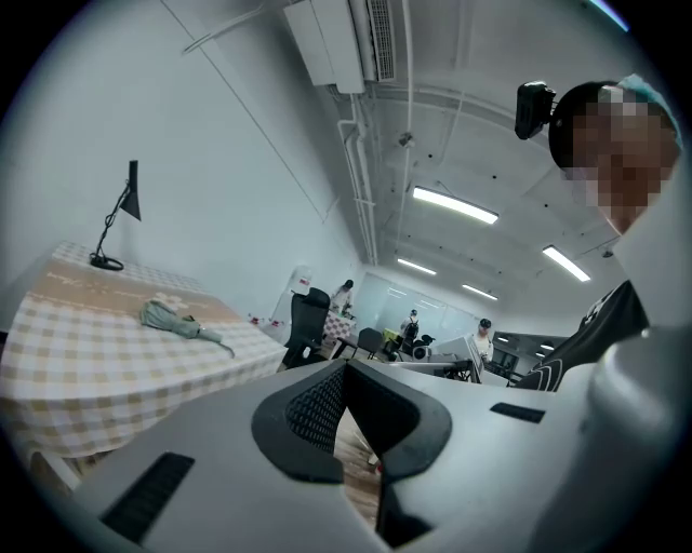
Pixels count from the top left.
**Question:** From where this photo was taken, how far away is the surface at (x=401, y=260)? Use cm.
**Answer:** 508.5 cm.

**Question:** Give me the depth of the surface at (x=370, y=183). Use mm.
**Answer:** Around 2439 mm.

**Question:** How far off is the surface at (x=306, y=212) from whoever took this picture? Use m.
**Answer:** 2.119 m.

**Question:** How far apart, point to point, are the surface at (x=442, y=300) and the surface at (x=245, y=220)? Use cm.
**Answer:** I get 553.6 cm.

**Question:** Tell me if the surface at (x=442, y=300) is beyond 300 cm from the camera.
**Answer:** yes

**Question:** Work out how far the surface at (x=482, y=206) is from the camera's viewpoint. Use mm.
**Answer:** Maybe 2332 mm.

